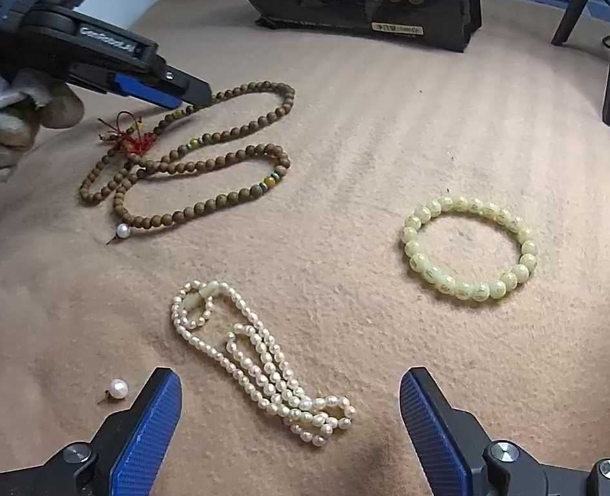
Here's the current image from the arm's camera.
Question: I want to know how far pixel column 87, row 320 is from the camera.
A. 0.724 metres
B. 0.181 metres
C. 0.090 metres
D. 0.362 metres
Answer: B

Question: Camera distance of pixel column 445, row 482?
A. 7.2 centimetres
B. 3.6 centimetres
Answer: A

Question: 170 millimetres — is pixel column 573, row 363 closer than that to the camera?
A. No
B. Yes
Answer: B

